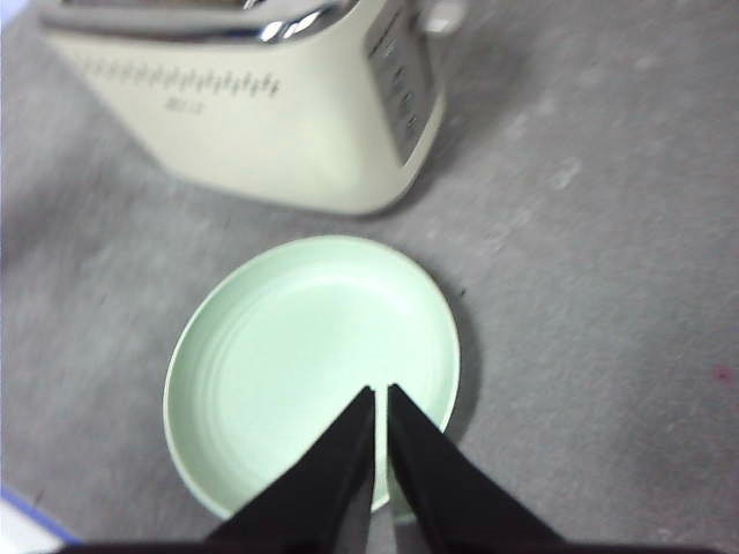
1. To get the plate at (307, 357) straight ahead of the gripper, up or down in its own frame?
Down.
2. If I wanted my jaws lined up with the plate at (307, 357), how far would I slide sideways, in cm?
Left 5.0 cm.
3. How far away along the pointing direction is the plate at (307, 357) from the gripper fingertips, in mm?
Approx. 214 mm.
